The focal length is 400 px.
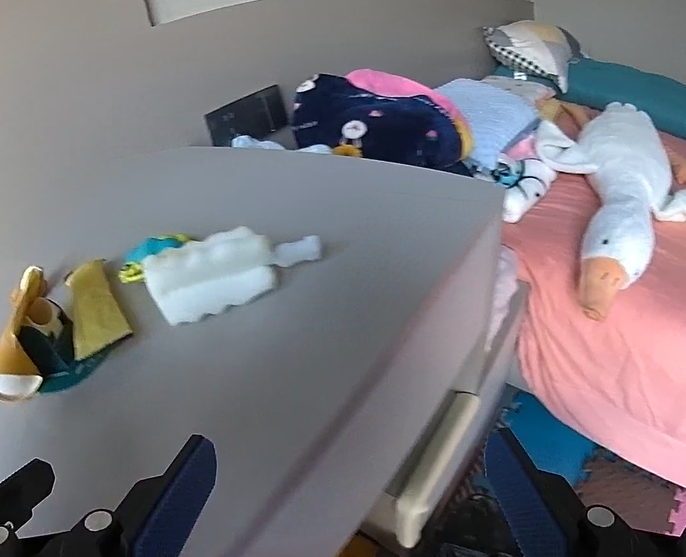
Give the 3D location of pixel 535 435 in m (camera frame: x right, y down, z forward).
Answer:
(0.482, 0.379, 0.849)

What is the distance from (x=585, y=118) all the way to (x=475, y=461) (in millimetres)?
1221

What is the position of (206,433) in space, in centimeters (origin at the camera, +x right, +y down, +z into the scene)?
(-7.1, 7.8, 18.4)

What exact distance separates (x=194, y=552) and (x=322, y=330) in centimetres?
14.0

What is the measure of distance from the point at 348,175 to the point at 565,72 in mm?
1565

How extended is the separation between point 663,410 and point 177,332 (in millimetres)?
847

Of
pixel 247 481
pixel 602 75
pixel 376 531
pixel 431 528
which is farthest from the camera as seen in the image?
pixel 602 75

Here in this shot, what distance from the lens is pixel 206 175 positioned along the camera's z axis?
1.501ft

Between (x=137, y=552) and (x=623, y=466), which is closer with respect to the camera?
(x=137, y=552)

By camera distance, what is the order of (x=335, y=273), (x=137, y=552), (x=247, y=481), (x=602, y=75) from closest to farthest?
(x=137, y=552), (x=247, y=481), (x=335, y=273), (x=602, y=75)

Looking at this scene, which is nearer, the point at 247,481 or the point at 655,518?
the point at 247,481

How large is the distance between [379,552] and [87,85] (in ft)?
3.303

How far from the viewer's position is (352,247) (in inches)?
11.24

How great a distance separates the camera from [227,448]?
176mm

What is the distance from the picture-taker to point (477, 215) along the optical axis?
299 millimetres

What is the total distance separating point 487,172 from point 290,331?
65.3 cm

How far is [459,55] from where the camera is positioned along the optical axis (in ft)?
4.149

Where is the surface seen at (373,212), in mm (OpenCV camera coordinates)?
(24, -54, 320)

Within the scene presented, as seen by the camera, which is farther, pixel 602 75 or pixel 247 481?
pixel 602 75

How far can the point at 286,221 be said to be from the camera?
32.9 cm

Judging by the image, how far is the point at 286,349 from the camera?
221 millimetres

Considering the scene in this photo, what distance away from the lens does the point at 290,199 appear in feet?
1.183

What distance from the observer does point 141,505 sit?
0.231 feet
